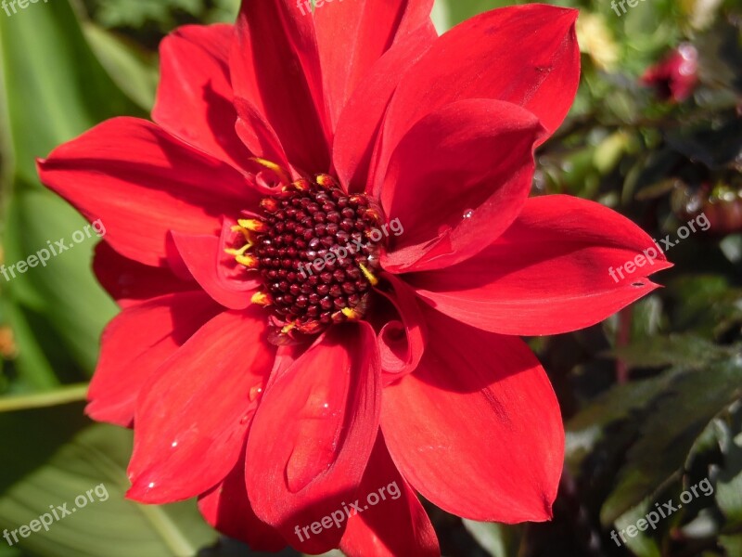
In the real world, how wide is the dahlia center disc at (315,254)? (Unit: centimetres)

My estimate is 2 cm.

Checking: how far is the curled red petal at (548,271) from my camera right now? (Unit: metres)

It's about 0.15 m away.

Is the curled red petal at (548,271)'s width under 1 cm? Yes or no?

No.

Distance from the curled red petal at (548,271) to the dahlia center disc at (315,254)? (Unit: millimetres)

About 42 mm.

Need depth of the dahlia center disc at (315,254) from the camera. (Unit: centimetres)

Looks like 17 cm.

